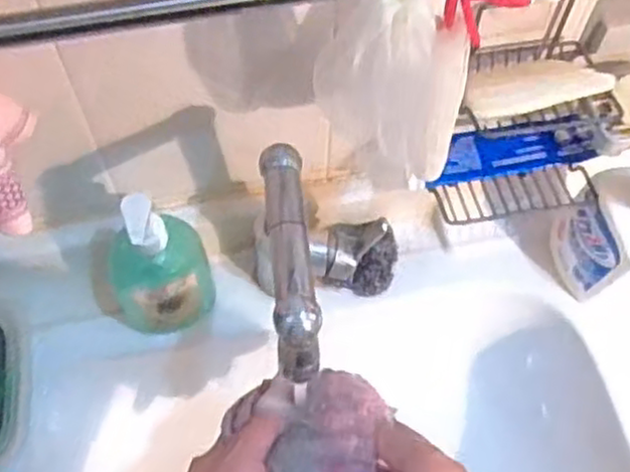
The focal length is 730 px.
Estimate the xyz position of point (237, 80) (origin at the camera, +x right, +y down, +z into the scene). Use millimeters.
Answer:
(-61, -121, 559)

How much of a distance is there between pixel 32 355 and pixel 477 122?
42.9cm

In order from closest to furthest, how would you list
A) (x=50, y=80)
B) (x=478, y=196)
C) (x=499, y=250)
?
(x=50, y=80)
(x=478, y=196)
(x=499, y=250)

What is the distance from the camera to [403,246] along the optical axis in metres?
0.738

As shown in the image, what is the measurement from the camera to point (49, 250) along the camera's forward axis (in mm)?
671

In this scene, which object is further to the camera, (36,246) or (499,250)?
(499,250)

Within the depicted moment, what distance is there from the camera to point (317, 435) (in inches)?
19.76

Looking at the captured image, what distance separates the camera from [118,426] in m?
0.723

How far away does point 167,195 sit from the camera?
67.2 centimetres

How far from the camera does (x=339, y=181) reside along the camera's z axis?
0.705m

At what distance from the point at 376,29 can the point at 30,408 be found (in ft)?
1.493

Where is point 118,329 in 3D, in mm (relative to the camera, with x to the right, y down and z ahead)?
(-188, 89, 690)

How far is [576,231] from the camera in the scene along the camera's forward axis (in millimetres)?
670

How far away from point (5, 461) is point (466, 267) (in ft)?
1.512

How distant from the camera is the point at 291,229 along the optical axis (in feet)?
1.598

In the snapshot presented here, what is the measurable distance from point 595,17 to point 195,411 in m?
0.511

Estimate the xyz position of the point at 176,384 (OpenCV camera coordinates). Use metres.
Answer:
(-0.141, 0.150, 0.741)

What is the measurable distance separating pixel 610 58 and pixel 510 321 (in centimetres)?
27.9

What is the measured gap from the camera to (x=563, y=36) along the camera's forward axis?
22.84 inches

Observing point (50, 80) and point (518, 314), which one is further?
point (518, 314)

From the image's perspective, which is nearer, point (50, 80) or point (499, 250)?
point (50, 80)

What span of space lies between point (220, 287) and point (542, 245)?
319mm

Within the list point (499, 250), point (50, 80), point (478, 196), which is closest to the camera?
point (50, 80)
